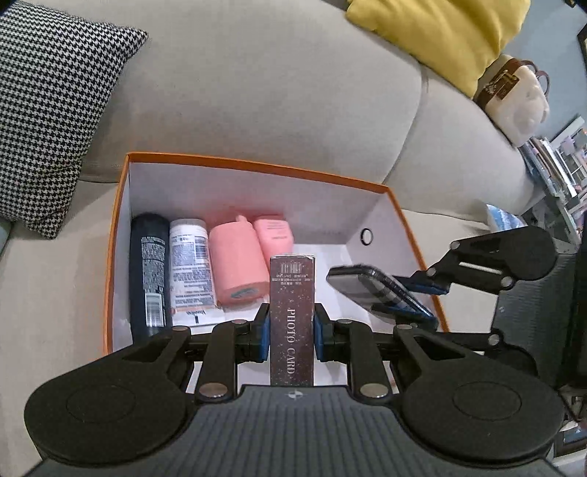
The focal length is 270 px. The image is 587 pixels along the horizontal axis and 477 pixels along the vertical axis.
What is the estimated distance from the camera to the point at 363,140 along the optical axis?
401mm

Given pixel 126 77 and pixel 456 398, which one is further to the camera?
pixel 126 77

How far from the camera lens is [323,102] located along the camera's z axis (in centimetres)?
34.0

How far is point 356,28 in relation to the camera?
0.280 meters

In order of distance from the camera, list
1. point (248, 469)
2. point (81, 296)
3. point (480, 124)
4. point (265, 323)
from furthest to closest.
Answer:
point (480, 124) > point (81, 296) > point (265, 323) > point (248, 469)

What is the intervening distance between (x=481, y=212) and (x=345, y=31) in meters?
0.642

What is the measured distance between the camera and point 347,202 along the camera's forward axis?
31.6 cm

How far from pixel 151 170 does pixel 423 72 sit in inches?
17.74

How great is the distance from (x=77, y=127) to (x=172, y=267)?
18.1cm

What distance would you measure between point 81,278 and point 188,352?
0.222 metres

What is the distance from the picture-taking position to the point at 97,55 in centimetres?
16.0

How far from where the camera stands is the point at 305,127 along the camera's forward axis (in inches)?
14.05

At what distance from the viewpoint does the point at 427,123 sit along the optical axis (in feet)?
1.362

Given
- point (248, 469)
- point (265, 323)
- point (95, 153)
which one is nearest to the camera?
point (248, 469)

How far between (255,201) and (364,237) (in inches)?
6.22

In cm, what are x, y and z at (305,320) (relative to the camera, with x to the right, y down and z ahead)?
(0.7, 3.3, 12.1)

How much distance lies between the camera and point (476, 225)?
0.649 metres

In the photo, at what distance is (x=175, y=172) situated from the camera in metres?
0.219

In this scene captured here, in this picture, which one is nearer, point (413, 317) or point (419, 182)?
point (413, 317)

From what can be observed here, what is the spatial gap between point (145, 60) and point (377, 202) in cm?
33.5

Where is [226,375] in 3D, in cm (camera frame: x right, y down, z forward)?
(-1.7, 3.5, 6.6)

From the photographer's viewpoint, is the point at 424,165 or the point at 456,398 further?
the point at 424,165

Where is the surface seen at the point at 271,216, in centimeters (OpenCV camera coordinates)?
(-2.2, -3.5, 30.2)
